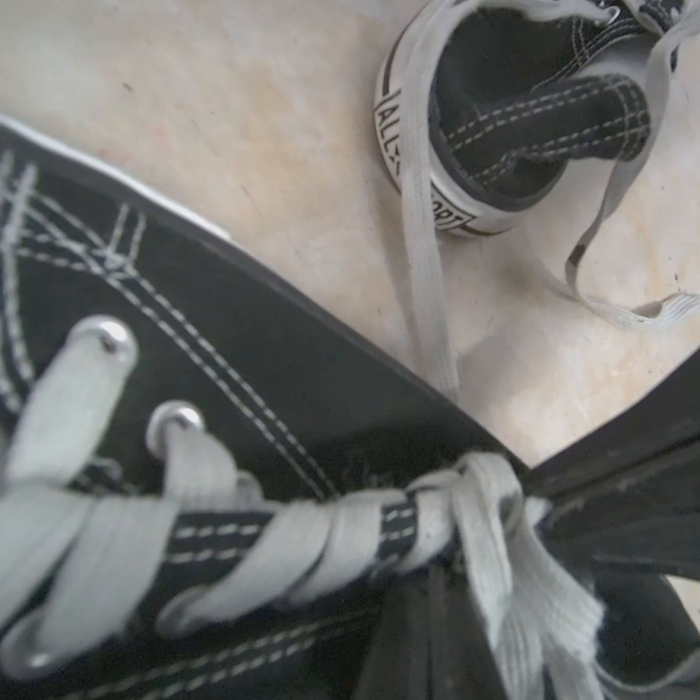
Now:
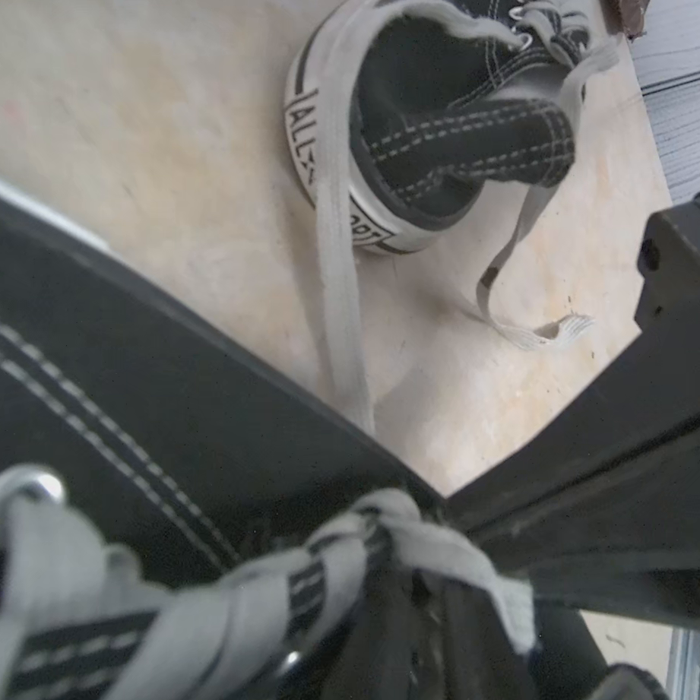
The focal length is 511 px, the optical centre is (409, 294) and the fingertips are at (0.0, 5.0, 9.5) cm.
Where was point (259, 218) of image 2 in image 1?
[354, 209]
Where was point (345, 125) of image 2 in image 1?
[424, 118]
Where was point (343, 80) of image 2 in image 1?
[422, 78]
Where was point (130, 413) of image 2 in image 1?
[249, 367]
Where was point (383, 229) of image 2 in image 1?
[464, 212]
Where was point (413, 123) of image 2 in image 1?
[485, 111]
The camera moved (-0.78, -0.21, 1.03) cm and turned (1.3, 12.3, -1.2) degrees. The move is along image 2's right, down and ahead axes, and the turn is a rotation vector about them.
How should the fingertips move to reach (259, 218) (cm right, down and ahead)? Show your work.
Match in image 1: (354, 209)
Lens distortion: small
With the camera's turn undone = (354, 209) rotated by (-1.3, -12.3, 1.2) degrees = (241, 215)
Shift in x = 241 - 259 = -18 px
Pixels from centre = 241 - 409 = -168 px
Depth = (focal length · move right - pixels from centre · move ahead) / shift = (511 · (-0.78) - (-168) · 1.03) / (-18) = (-398.58 - (-173.04)) / (-18) = -225.54 / (-18) = 12.5 cm
Right of the camera ≈ -3.7 cm
Down from the camera ≈ -1.7 cm
From the fingertips = (right, down, depth) - fingertips = (-3.7, -1.7, 12.5) - (0.0, 5.0, 9.5) = (-3.7, -6.7, 3.0) cm
Is that point where the fingertips would close? no
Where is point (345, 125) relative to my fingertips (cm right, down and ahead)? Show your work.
Match in image 1: (424, 118)
Lens distortion: small
With the camera's turn undone = (424, 118) rotated by (-1.3, -12.3, 1.2) degrees = (317, 127)
Shift in x = 317 - 345 = -28 px
Pixels from centre = 317 - 409 = -92 px
Depth = (focal length · move right - pixels from centre · move ahead) / shift = (511 · (-0.78) - (-92) · 1.03) / (-28) = (-398.58 - (-94.76)) / (-28) = -303.82 / (-28) = 10.9 cm
Right of the camera ≈ -1.4 cm
Down from the camera ≈ -3.4 cm
From the fingertips = (right, down, depth) - fingertips = (-1.4, -3.4, 10.9) - (0.0, 5.0, 9.5) = (-1.4, -8.4, 1.4) cm
Is that point where the fingertips would close? no
